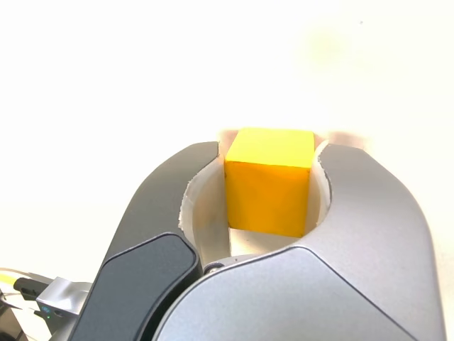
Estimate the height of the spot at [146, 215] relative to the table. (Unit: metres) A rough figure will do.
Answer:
0.09 meters
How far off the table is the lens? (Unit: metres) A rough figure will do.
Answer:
0.14 meters
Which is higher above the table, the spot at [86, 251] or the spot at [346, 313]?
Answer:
the spot at [346, 313]
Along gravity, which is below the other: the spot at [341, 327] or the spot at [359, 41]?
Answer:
the spot at [359, 41]
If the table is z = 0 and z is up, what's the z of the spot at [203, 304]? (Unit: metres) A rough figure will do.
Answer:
0.11 meters
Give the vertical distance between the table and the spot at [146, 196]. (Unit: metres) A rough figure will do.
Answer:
0.08 meters
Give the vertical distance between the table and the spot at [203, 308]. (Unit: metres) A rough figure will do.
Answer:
0.11 meters
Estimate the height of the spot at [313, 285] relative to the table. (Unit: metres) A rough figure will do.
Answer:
0.10 meters
